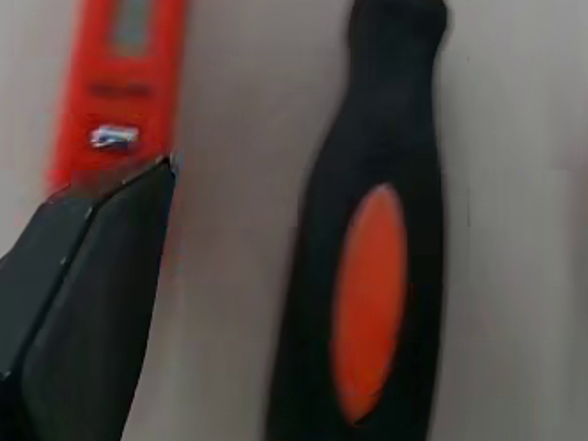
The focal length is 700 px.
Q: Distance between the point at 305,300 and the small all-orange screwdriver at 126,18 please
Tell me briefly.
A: roughly 5.4 cm
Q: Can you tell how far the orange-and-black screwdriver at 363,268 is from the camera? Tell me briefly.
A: Around 10.4 cm.
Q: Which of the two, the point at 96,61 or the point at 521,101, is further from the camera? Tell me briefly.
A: I think the point at 521,101.
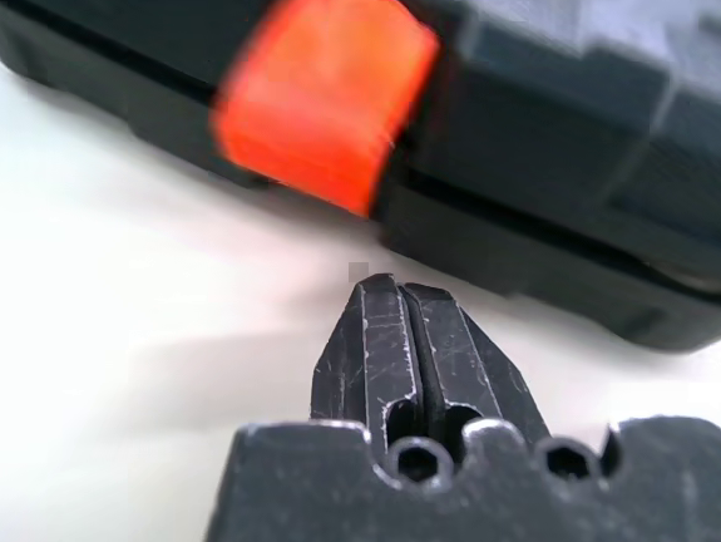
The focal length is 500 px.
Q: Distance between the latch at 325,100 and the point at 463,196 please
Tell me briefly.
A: roughly 3.5 cm
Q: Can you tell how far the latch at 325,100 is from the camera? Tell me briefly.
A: Around 8.6 cm.
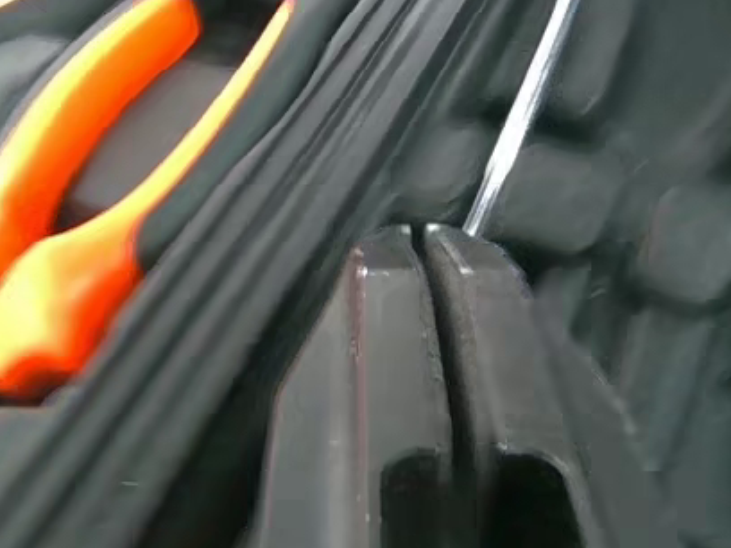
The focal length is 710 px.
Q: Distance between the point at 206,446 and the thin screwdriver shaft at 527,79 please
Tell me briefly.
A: roughly 9.0 cm
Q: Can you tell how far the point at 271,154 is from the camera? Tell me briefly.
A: Around 11.9 cm.
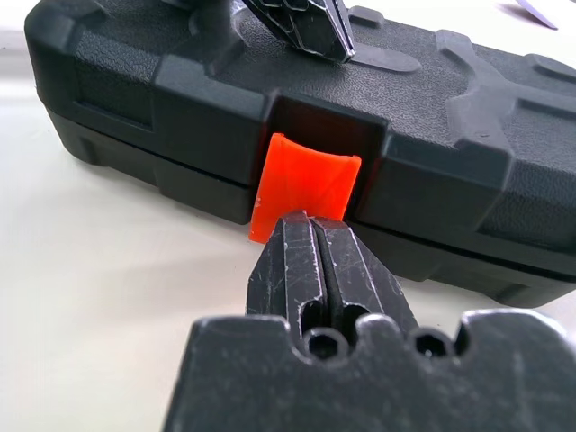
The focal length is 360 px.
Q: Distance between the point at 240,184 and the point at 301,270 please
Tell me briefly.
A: roughly 6.5 cm
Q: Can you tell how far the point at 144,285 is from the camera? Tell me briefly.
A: Around 13.3 cm.
